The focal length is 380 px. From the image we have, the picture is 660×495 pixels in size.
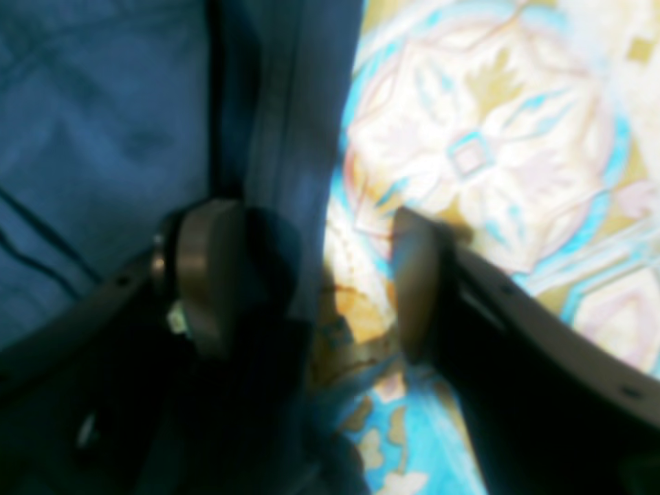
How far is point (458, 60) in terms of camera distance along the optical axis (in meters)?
0.115

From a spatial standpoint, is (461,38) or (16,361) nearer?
(16,361)

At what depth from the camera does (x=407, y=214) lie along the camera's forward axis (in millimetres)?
116

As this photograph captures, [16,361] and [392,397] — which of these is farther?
[392,397]

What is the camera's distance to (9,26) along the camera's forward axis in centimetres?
10.7

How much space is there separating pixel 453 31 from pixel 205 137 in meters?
0.080

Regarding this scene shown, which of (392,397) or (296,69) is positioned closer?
(296,69)

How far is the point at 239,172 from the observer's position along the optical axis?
110mm

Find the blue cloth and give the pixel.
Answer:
[9, 171]

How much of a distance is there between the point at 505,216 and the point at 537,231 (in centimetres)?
1.1

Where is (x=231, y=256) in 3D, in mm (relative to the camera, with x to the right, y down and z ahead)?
(-25, 2, 96)

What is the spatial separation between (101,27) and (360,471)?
0.556 feet

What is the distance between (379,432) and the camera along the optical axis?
0.444 ft

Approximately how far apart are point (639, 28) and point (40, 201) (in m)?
0.186

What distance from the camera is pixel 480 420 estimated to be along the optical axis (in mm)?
78

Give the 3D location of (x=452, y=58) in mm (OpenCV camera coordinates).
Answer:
(37, -57, 115)

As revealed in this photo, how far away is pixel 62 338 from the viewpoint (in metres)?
0.062

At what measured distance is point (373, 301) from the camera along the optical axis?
0.421 feet
